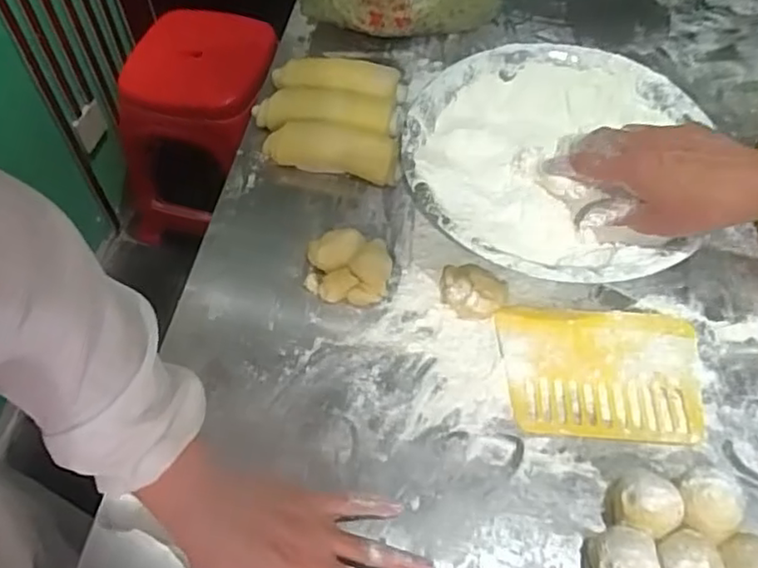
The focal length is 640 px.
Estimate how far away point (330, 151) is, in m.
0.689
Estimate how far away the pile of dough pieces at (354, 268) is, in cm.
61.5
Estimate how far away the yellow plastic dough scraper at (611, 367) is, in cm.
55.0
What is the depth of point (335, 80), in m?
0.732
